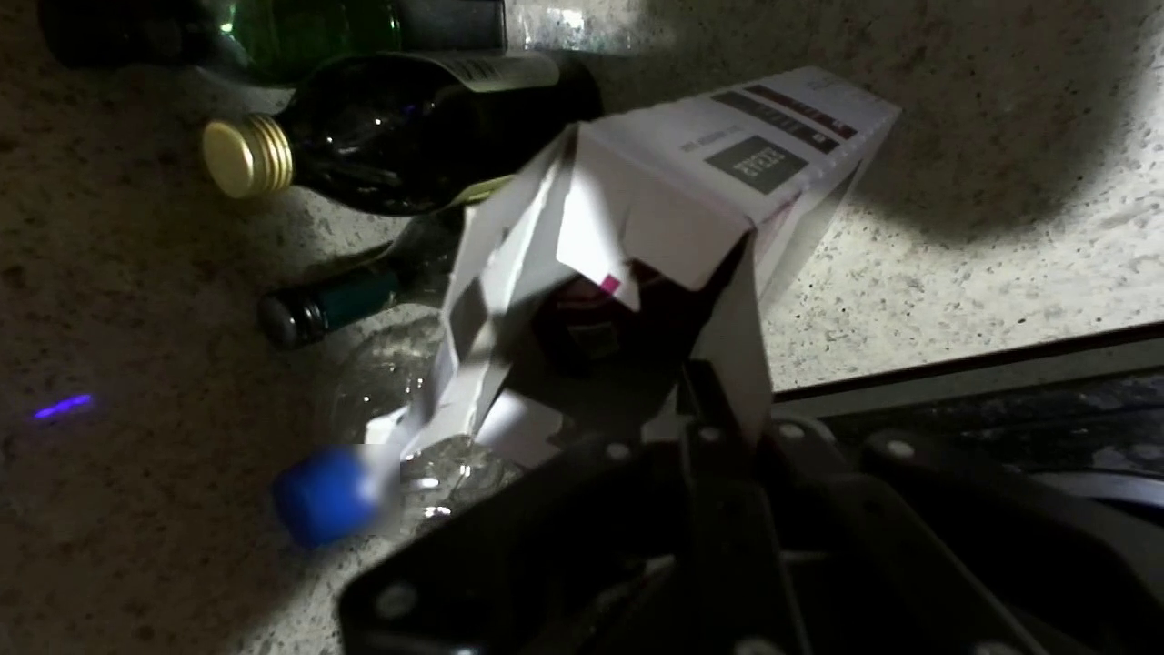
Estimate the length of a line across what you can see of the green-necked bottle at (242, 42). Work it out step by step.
Actual size ≈ 26.4 cm
Edge pixels: (46, 42), (500, 42)
Size in pixels = 500 − 46 = 454 px
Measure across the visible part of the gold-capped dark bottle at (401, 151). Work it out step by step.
Actual size ≈ 8.0 cm
Edge pixels: (400, 53), (403, 214)
Size in pixels = √((403 − 400)² + (214 − 53)²) = 161 px
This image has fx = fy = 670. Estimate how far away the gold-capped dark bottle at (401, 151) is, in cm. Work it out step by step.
Distance from the camera = focal length × actual size ÷ size in pixels = 670 × 8.0 ÷ 161 = 33.3 cm
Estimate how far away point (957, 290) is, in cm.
37.7
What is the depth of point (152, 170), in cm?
33.8
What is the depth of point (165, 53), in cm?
31.7
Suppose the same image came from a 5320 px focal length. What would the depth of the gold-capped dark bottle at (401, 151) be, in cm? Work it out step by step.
Distance from the camera = focal length × actual size ÷ size in pixels = 5320 × 8.0 ÷ 161 = 264.3 cm
